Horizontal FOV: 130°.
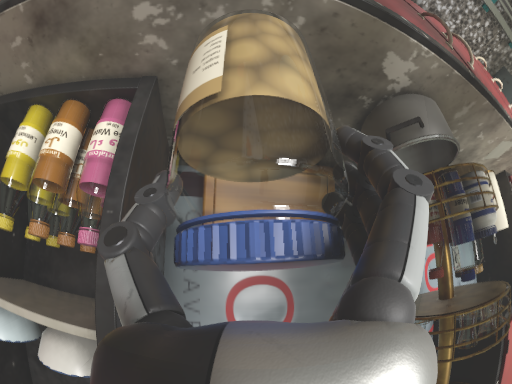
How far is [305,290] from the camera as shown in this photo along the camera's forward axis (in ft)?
1.591

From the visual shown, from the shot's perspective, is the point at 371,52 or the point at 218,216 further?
the point at 371,52

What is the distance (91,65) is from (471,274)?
720mm

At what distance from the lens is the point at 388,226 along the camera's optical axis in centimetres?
5.4

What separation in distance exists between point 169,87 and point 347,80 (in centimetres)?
26.8

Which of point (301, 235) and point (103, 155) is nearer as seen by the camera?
point (301, 235)

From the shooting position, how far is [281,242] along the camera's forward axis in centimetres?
7.5

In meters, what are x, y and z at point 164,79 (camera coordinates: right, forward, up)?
(-0.133, 0.281, 0.163)

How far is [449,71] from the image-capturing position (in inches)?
9.18

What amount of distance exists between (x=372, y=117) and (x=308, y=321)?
0.454 meters

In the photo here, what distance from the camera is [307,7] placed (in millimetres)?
188

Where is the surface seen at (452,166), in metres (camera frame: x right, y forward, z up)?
(0.375, 0.314, 0.049)

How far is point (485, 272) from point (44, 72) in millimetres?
1539

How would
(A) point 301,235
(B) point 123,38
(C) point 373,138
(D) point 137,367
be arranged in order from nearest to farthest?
(D) point 137,367
(A) point 301,235
(C) point 373,138
(B) point 123,38

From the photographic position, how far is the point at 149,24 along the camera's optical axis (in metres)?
0.194

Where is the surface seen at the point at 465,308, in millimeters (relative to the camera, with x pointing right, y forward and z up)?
(371, 236, -206)

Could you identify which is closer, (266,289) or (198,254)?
(198,254)

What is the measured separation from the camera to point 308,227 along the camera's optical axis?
0.079m

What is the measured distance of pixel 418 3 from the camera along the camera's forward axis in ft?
1.939

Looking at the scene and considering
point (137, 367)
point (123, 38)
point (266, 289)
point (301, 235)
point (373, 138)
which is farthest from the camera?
point (266, 289)

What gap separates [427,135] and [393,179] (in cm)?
28.6

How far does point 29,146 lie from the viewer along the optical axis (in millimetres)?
217

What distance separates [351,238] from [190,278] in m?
0.410
